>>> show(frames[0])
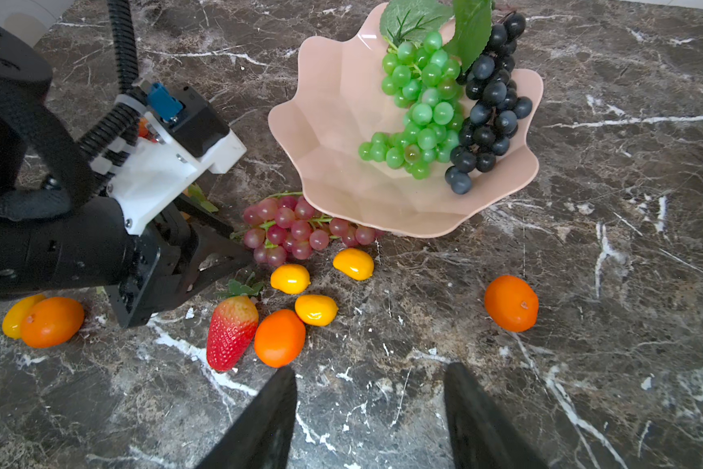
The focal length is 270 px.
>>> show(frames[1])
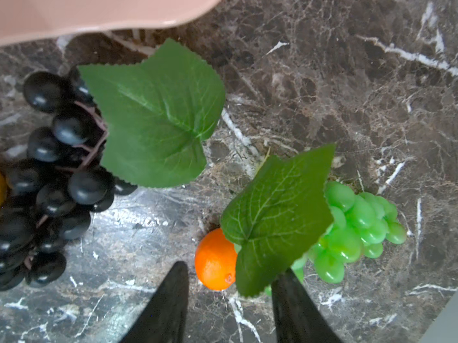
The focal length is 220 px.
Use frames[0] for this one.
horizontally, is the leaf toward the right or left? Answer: Right
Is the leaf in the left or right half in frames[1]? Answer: Left
